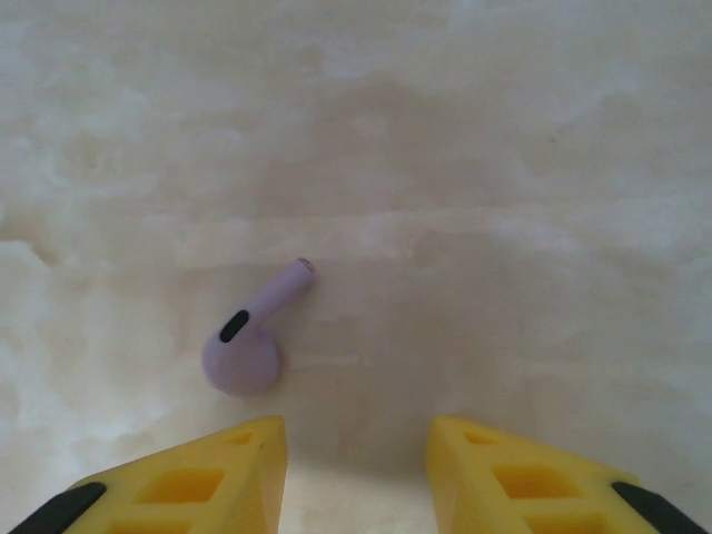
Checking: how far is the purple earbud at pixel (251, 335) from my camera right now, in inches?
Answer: 3.9 inches
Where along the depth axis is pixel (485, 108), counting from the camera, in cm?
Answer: 9.3 centimetres
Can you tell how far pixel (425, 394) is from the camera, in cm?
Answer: 9.4 centimetres
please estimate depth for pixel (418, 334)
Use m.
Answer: 0.095 metres
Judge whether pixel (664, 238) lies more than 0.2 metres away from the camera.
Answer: no
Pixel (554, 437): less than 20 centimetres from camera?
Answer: yes
